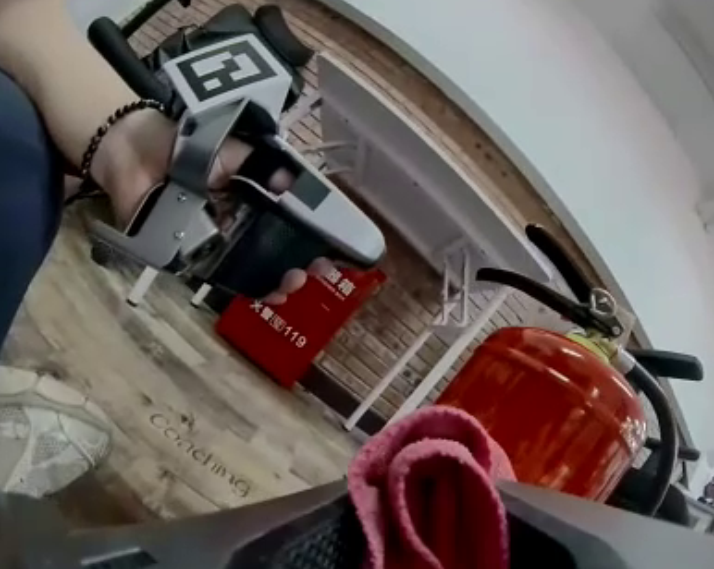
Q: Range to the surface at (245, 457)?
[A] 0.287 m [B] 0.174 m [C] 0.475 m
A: [C]
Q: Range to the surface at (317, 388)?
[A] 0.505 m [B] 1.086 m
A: [B]
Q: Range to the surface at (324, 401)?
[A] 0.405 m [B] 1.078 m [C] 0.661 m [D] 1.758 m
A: [B]
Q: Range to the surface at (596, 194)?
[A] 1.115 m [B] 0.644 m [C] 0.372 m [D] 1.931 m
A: [A]
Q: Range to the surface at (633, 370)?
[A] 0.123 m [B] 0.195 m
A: [A]
